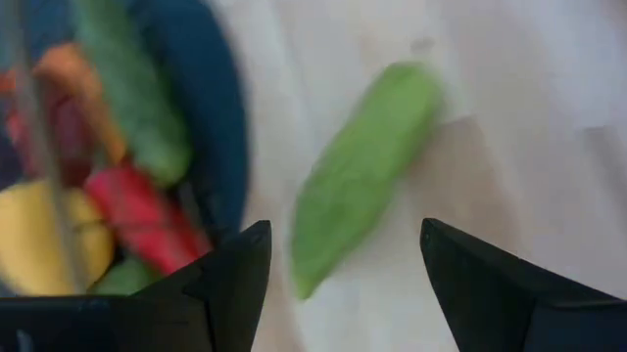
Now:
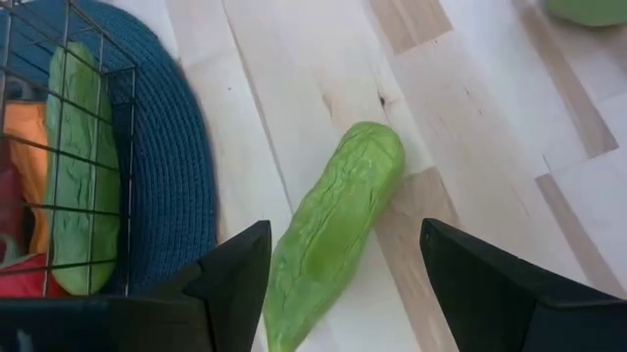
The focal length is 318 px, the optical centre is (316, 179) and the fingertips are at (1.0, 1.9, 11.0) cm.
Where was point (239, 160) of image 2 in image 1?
[269, 99]
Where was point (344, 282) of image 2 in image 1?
[368, 224]
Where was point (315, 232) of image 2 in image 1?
[340, 173]
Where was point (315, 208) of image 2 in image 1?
[341, 151]
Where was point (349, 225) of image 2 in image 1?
[375, 168]
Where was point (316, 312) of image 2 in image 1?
[341, 250]
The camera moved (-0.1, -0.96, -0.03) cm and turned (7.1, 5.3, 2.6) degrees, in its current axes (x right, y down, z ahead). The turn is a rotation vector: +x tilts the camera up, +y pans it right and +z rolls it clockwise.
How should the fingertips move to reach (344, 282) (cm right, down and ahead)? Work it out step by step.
Match in image 1: (368, 224)
Lens distortion: small
Without the rotation = (368, 224) rotated by (-7.1, -5.3, -2.6) degrees = (342, 263)
Shift in y = 263 - 282 = -19 px
Pixels from centre = 263 - 179 = 84 px
Depth = (focal length * move down - pixels from centre * move ahead) / shift = (318 * (-0.96) - 84 * (-0.03)) / (-19) = (-305.28 - (-2.52)) / (-19) = -302.76 / (-19) = 15.9 cm
Right of the camera = (x - centre x) * depth / focal length = (344 - 316) * 15.9 / 318 = 1.4 cm
Down from the camera = (y - centre y) * depth / focal length = (282 - 179) * 15.9 / 318 = 5.2 cm
Offset = (right, down, depth) - fingertips = (1.4, 5.2, 15.9) - (1.0, 1.9, 11.0) = (0.4, 3.3, 4.9) cm
Is that point where the fingertips would close? no
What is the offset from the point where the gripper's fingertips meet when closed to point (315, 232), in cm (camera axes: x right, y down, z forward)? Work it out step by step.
Match in image 1: (340, 173)
Lens distortion: small
Without the rotation = (340, 173) rotated by (-7.1, -5.3, -2.6) degrees = (311, 212)
Shift in y = 212 - 232 = -20 px
Pixels from centre = 212 - 179 = 33 px
Depth = (focal length * move down - pixels from centre * move ahead) / shift = (318 * (-0.96) - 33 * (-0.03)) / (-20) = (-305.28 - (-0.99)) / (-20) = -304.29 / (-20) = 15.2 cm
Right of the camera = (x - centre x) * depth / focal length = (315 - 316) * 15.2 / 318 = 0.0 cm
Down from the camera = (y - centre y) * depth / focal length = (232 - 179) * 15.2 / 318 = 2.5 cm
Offset = (right, down, depth) - fingertips = (0.0, 2.5, 15.2) - (1.0, 1.9, 11.0) = (-1.0, 0.6, 4.2) cm
Is that point where the fingertips would close? no
